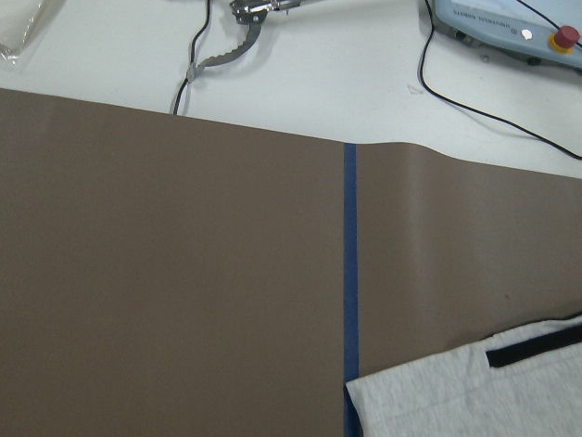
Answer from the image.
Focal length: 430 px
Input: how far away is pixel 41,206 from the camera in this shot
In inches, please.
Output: 11.5 in
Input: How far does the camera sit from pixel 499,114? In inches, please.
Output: 21.7 in
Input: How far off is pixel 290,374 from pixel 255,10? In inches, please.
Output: 17.0 in
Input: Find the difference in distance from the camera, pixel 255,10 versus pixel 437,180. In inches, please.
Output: 6.6 in
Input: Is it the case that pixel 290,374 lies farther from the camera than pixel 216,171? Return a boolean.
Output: false
